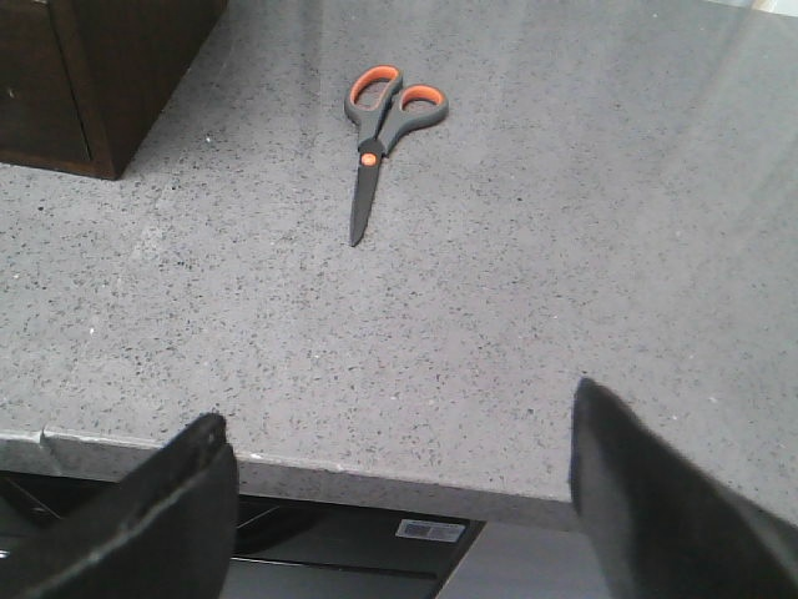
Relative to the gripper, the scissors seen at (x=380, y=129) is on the left.
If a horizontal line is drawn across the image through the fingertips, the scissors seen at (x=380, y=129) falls above it.
